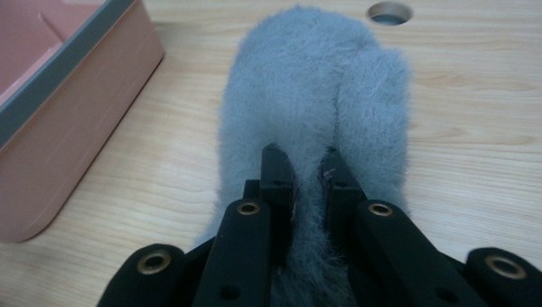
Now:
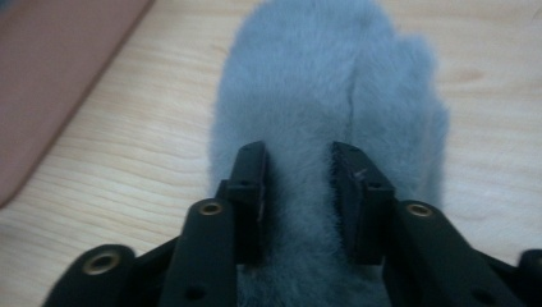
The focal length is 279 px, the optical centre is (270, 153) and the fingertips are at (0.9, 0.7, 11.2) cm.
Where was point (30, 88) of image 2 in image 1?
[70, 137]
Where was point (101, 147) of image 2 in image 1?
[122, 183]
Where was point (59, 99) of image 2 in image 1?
[89, 144]
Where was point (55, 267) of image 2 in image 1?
[88, 281]
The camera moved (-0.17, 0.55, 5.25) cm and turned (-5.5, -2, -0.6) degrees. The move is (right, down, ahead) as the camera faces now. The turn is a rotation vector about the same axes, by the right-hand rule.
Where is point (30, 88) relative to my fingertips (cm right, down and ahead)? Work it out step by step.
Same point in image 1: (70, 137)
Lens distortion: small
Corrected for the turn = (70, 137) rotated by (5.5, 2, 0.6) degrees = (83, 109)
Shift in x = 83 - 30 = 53 px
Pixels from centre = 83 - 270 = -187 px
Depth = (focal length * move right - pixels from centre * move ahead) / shift = (279 * (-0.17) - (-187) * 5.25) / 53 = (-47.43 - (-981.75)) / 53 = 934.32 / 53 = 17.6 cm
Right of the camera: about -15.3 cm
Down from the camera: about -4.1 cm
From the fingertips = (right, down, depth) - fingertips = (-15.3, -4.1, 17.6) - (0.9, 0.7, 11.2) = (-16.2, -4.8, 6.4) cm
Between the fingers? no
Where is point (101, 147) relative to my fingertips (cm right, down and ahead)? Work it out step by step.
Same point in image 1: (122, 183)
Lens distortion: small
Corrected for the turn = (122, 183) rotated by (5.5, 2, 0.6) degrees = (135, 154)
Shift in x = 135 - 101 = 34 px
Pixels from centre = 135 - 270 = -135 px
Depth = (focal length * move right - pixels from centre * move ahead) / shift = (279 * (-0.17) - (-135) * 5.25) / 34 = (-47.43 - (-708.75)) / 34 = 661.32 / 34 = 19.5 cm
Right of the camera = (x - centre x) * depth / focal length = (101 - 270) * 19.5 / 279 = -11.8 cm
Down from the camera = (y - centre y) * depth / focal length = (147 - 153) * 19.5 / 279 = -0.4 cm
From the fingertips = (right, down, depth) - fingertips = (-11.8, -0.4, 19.5) - (0.9, 0.7, 11.2) = (-12.7, -1.1, 8.3) cm
Between the fingers? no
